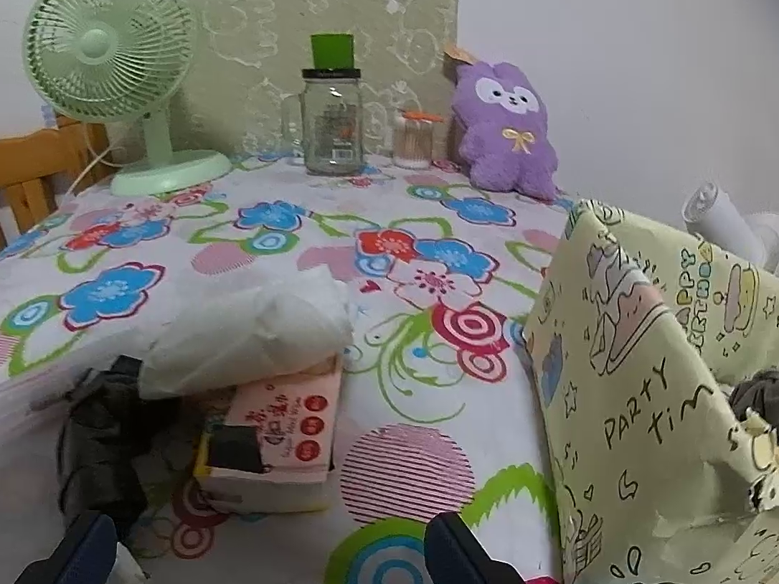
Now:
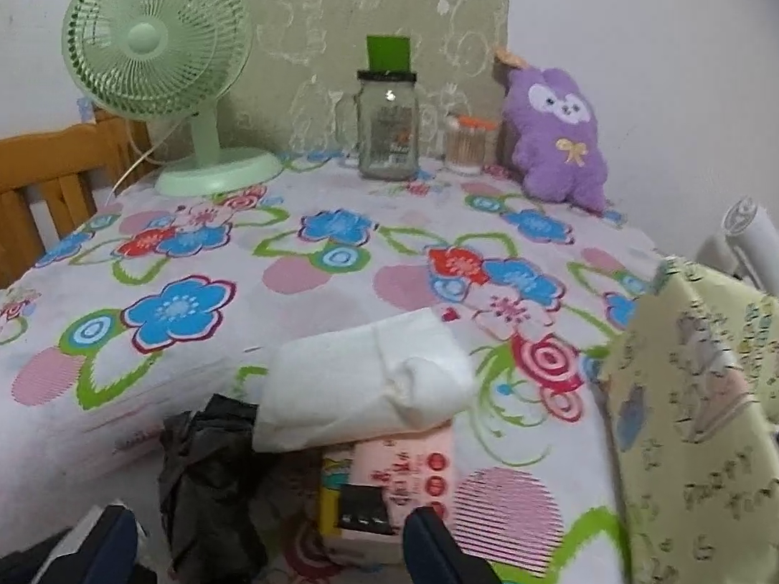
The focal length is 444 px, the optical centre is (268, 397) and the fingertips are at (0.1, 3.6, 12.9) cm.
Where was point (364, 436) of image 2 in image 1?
[241, 380]
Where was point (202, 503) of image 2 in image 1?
[82, 442]
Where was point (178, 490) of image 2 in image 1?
[65, 433]
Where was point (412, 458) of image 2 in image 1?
[290, 400]
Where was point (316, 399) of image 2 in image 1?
[193, 345]
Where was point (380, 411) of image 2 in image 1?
[250, 350]
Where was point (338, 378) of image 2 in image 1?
[214, 324]
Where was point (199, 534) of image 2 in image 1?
[75, 469]
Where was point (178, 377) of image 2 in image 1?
[98, 348]
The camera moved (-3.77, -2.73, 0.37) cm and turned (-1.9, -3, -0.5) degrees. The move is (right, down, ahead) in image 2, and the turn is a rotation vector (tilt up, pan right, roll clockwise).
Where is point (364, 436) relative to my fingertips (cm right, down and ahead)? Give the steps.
Same point in image 1: (241, 380)
Lens distortion: small
With the camera's turn undone = (241, 380) rotated by (1.9, 3, 0.5) degrees = (264, 365)
Parallax in x = 264 − 364 = -100 px
Pixels from centre = 264 − 268 = -4 px
Depth = (focal length × move right − pixels from centre × move ahead) / parallax = (444 × (-3.77) − (-4) × 0.37) / (-100) = (-1673.88 − (-1.48)) / (-100) = -1672.4 / (-100) = 16.7 cm
Right of the camera = (x − centre x) × depth / focal length = (364 − 268) × 16.7 / 444 = 3.6 cm
Down from the camera = (y − centre y) × depth / focal length = (436 − 397) × 16.7 / 444 = 1.5 cm
From the fingertips = (right, down, depth) − fingertips = (3.6, 1.5, 16.7) − (0.1, 3.6, 12.9) = (3.5, -2.1, 3.8) cm
Would closing now pinch that exact spot? no
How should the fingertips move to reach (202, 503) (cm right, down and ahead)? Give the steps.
Same point in image 1: (82, 442)
Lens distortion: too large to triangulate
Estimated depth ≈ 15.7 cm
Right of the camera = (x − centre x) × depth / focal length = (202 − 268) × 15.7 / 444 = -2.3 cm
Down from the camera = (y − centre y) × depth / focal length = (503 − 397) × 15.7 / 444 = 3.7 cm
From the fingertips = (right, down, depth) − fingertips = (-2.3, 3.7, 15.7) − (0.1, 3.6, 12.9) = (-2.4, 0.1, 2.8) cm
Would closing now pinch that exact spot? no
